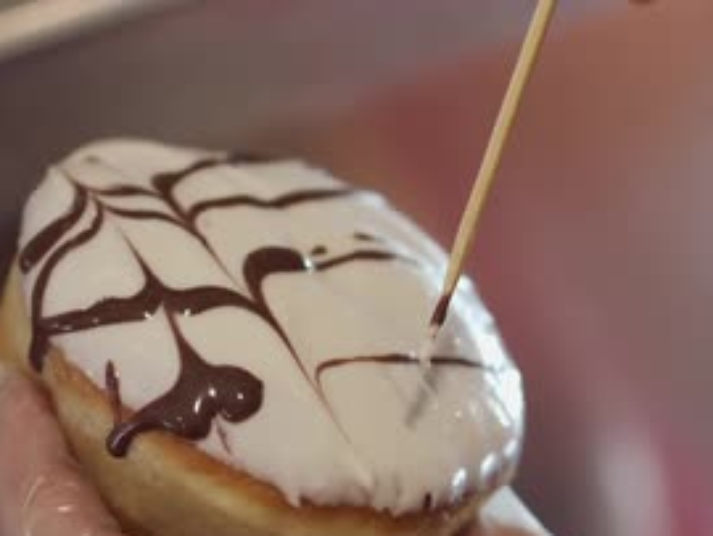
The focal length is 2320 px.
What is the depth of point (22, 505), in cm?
35.4
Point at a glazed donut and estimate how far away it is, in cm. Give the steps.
Location: (260, 368)
Opposite edges: (33, 199), (466, 521)
Size in pixels = √((466 − 33)² + (521 − 199)²) = 540 px
Physical size ≈ 8.3 cm
Distance = focal length × physical size / size in pixels = 2320 × 8.3 / 540 = 35.7 cm
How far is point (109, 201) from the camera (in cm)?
36.6
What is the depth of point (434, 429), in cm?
35.6
